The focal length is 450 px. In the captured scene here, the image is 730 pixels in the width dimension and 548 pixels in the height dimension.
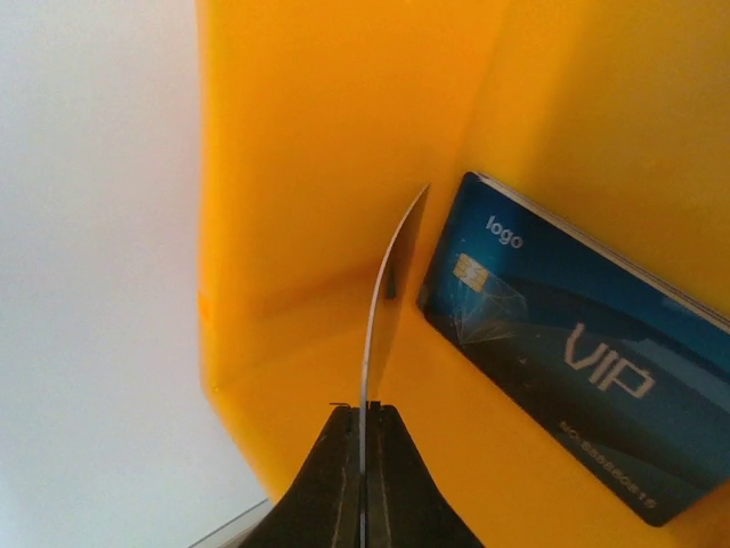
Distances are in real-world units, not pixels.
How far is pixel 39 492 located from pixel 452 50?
210 millimetres

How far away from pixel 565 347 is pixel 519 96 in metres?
0.07

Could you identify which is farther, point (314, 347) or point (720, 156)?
point (314, 347)

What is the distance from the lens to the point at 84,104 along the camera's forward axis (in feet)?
0.39

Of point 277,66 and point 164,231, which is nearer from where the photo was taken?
point 277,66

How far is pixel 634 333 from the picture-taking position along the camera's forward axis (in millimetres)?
104

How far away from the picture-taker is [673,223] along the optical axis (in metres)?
0.10

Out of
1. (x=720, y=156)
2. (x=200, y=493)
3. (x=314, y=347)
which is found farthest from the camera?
(x=200, y=493)

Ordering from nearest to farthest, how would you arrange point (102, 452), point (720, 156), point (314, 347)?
point (720, 156)
point (314, 347)
point (102, 452)

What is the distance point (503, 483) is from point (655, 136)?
93 millimetres

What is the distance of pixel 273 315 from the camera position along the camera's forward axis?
0.419ft

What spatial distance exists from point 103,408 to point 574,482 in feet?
0.54

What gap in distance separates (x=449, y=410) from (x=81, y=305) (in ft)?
0.40

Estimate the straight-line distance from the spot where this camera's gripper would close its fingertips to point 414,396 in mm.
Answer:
45

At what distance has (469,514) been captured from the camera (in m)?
0.11

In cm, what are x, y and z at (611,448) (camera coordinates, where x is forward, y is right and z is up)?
(11.4, 6.5, -4.6)

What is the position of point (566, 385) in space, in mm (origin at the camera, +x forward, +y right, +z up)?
(121, 56, -31)

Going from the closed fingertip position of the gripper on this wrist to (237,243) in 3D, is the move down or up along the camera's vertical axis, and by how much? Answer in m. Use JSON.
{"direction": "up", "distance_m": 0.040}

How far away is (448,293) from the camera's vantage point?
147mm

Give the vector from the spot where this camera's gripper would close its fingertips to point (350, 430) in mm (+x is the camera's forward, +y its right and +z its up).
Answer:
(-18, -2, 6)

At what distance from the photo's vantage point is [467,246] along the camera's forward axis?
0.448 feet

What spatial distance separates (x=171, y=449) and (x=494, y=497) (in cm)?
15.3

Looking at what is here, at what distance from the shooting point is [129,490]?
0.656 ft

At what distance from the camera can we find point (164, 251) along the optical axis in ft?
0.51

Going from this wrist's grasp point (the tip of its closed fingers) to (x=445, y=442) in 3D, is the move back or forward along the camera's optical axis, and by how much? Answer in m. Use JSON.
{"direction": "forward", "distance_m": 0.031}

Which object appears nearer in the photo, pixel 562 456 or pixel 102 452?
pixel 562 456

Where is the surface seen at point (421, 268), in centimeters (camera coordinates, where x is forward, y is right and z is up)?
(15.3, 2.1, 0.1)
